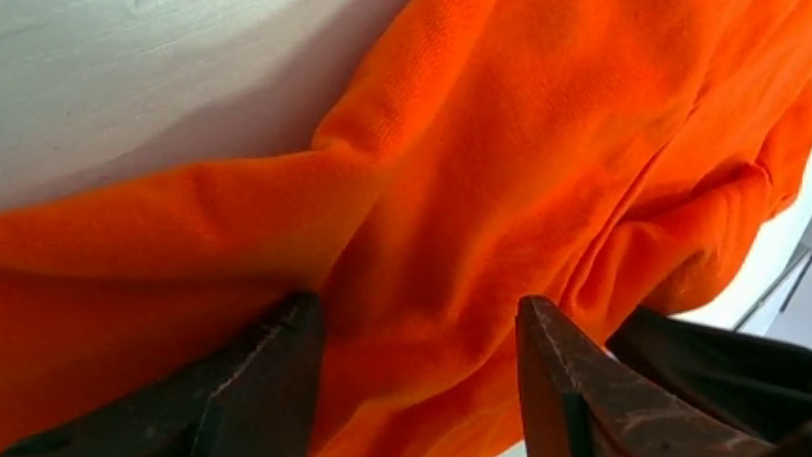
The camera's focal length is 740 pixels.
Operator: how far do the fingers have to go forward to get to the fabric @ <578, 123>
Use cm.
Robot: 3.3 cm.
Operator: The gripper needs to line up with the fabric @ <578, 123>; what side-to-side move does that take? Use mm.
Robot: Right by 34 mm.
